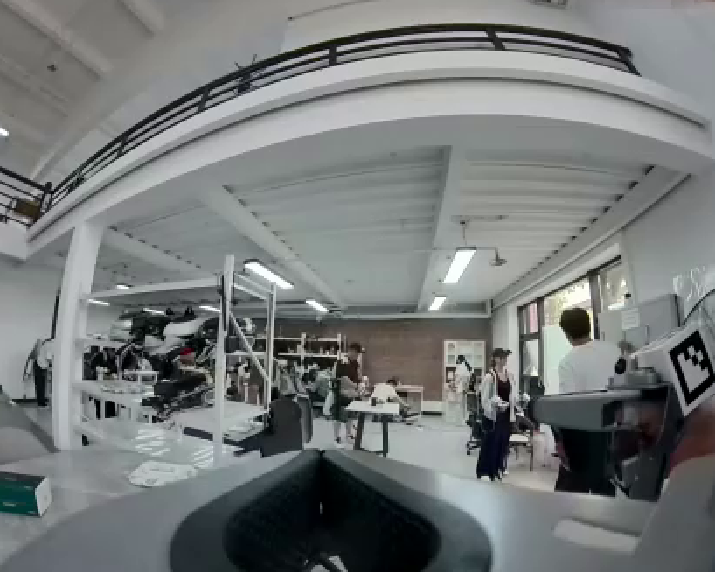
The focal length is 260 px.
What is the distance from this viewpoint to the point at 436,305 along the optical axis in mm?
5196

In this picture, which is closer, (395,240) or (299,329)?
(395,240)

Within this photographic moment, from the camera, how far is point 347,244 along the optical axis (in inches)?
142.68

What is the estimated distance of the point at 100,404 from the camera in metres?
2.19

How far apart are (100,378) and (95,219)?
2198 mm

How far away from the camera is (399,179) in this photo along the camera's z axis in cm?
234.2

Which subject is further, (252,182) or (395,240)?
(395,240)

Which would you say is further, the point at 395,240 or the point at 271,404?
the point at 395,240

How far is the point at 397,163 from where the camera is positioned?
2.15 m

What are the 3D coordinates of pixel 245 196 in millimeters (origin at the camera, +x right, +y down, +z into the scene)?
(-1101, -929, 2482)

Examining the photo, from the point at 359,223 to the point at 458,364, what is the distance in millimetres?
3724

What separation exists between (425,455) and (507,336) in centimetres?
305.5

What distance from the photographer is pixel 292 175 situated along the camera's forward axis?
2.25m

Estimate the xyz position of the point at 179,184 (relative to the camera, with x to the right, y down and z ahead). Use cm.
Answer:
(-136.0, -84.4, 175.2)

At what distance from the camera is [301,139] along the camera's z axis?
1496 millimetres

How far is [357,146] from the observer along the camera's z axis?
1.58 m

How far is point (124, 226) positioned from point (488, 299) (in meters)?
6.43
